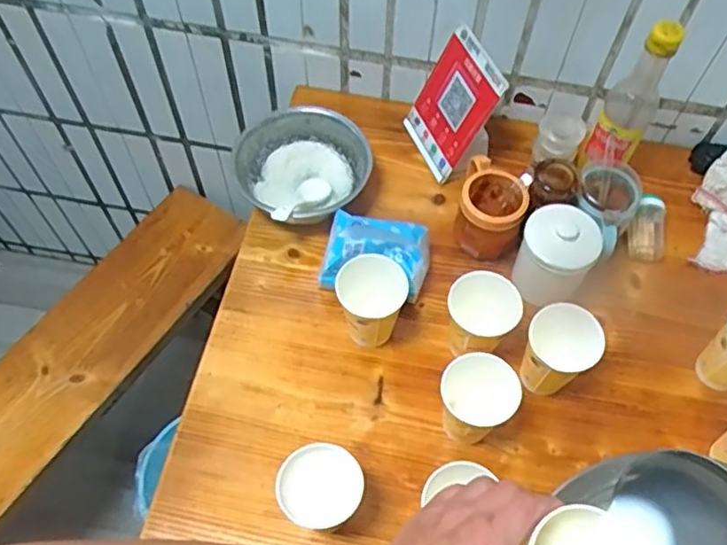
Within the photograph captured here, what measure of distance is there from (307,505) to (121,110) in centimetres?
82.7

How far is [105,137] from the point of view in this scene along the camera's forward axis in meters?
1.20

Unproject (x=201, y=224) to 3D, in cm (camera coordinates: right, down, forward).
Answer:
(-30.8, -9.0, 123.2)

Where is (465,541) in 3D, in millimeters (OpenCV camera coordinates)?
(67, 175, 405)

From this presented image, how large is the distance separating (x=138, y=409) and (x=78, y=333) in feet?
0.95

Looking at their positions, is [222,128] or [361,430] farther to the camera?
[222,128]

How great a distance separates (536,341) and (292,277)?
328mm

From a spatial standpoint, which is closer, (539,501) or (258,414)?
(539,501)

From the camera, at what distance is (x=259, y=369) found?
74.8 centimetres

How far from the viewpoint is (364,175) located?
0.85 meters

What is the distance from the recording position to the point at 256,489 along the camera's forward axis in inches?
26.84

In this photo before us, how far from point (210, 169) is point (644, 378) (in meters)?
0.85

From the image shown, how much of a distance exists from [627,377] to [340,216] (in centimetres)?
39.6

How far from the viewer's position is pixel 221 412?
2.377 ft

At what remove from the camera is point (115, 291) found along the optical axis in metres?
1.13

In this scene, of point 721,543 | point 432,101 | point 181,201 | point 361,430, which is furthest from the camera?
point 181,201

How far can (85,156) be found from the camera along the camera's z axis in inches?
50.72

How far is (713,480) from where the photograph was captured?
35.6cm

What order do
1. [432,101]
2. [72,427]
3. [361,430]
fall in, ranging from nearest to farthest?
[361,430], [432,101], [72,427]

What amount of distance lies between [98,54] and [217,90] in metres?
0.19

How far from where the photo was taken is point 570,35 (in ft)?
2.75

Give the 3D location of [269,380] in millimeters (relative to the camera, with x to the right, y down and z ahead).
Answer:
(-109, 126, 741)

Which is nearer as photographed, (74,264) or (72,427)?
(72,427)
